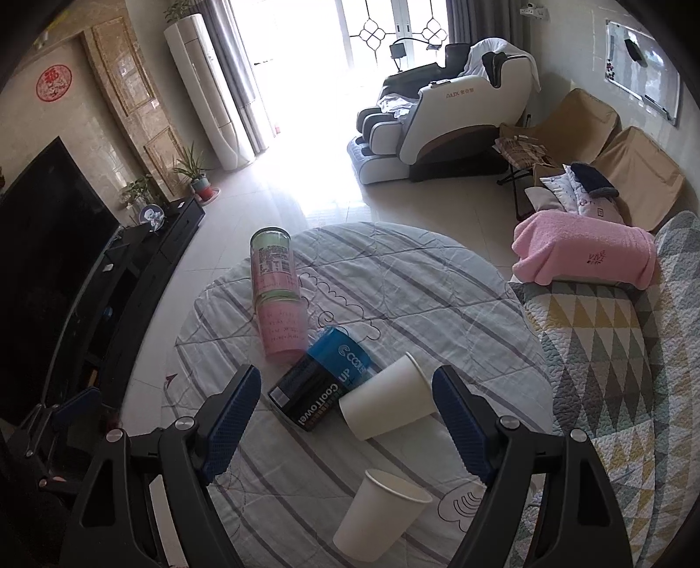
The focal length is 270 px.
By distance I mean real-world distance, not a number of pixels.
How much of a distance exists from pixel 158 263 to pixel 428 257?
5.574 feet

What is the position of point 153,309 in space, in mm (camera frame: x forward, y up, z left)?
(1401, -66, 1217)

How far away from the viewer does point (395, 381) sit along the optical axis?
0.248m

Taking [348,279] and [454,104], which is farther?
[454,104]

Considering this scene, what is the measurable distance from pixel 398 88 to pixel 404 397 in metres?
2.101

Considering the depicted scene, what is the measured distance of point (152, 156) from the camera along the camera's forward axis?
1463mm

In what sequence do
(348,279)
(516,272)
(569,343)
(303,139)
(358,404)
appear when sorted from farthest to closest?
1. (303,139)
2. (516,272)
3. (569,343)
4. (348,279)
5. (358,404)

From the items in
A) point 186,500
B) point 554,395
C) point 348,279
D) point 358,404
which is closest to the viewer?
point 186,500

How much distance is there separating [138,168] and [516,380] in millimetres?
2408

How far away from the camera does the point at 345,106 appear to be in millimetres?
2292

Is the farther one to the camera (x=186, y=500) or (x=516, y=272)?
(x=516, y=272)

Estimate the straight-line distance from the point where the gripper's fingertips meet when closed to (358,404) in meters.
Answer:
0.137

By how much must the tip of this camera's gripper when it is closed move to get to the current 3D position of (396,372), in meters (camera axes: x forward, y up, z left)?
(0.124, -0.035, -0.049)

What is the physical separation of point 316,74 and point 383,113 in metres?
1.300

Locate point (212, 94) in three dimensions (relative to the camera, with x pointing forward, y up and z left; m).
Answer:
(1.625, 1.793, 1.152)

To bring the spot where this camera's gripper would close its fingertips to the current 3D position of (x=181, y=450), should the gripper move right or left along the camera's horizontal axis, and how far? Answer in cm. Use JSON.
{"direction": "left", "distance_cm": 4.9}

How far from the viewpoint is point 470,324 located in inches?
12.81

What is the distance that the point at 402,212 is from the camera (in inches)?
59.78

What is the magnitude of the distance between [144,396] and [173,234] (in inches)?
42.24

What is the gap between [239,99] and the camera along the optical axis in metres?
1.894

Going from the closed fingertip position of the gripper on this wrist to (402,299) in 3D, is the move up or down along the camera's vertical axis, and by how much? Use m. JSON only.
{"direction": "up", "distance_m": 0.037}

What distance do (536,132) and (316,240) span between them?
6.095 feet

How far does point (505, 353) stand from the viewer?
294 mm

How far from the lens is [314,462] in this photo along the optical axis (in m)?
0.266

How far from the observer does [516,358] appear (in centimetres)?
28.7

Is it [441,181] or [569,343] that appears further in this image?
[441,181]

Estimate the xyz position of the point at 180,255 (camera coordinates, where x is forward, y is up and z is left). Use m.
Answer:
(1.642, 0.314, 1.162)
